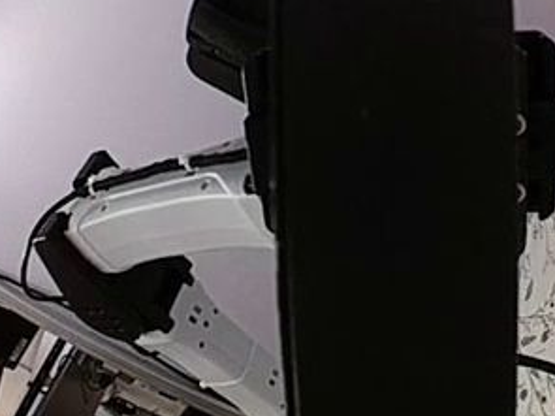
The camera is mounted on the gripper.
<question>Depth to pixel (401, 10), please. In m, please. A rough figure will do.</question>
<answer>0.06 m.</answer>
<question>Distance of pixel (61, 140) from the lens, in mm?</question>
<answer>778 mm.</answer>
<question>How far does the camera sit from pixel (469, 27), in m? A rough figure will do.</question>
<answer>0.06 m.</answer>
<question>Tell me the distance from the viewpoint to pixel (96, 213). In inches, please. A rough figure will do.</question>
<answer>17 in.</answer>
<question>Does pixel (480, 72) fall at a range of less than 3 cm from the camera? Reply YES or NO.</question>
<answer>NO.</answer>
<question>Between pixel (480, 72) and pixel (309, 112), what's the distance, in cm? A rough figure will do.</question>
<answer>2 cm.</answer>
